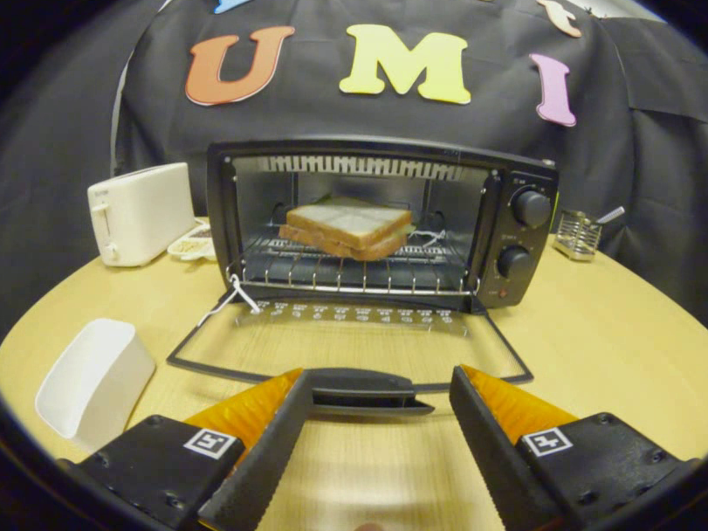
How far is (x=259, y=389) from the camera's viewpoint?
0.388 feet

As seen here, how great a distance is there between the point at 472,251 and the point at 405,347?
12.4 centimetres

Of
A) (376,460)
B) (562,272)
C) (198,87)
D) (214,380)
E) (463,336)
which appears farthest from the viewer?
(198,87)

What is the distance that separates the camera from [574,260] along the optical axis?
1.483ft

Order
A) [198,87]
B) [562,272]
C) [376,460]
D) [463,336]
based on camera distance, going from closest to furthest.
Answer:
[376,460] → [463,336] → [562,272] → [198,87]

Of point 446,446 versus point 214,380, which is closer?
point 446,446

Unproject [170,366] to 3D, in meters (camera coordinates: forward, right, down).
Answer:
(0.197, -0.169, 0.103)

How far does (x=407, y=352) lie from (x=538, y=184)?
21.7 cm

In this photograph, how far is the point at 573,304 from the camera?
0.995 feet

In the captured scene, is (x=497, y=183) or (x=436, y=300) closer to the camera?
(x=497, y=183)

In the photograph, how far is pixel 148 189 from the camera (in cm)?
33.9

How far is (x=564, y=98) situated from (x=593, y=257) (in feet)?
2.007

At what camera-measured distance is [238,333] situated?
0.256 meters

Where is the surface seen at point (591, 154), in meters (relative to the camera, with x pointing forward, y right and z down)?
(0.607, 0.780, -0.435)

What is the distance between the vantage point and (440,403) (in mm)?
181

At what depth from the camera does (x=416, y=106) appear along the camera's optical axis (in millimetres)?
597

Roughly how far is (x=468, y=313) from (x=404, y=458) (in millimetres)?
199

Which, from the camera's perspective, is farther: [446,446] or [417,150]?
[417,150]

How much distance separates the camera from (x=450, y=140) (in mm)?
627

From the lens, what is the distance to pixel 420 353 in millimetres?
239

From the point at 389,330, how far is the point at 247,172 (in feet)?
0.747

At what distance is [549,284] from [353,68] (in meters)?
0.729

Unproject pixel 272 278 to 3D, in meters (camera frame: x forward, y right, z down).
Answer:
(0.296, -0.088, 0.016)
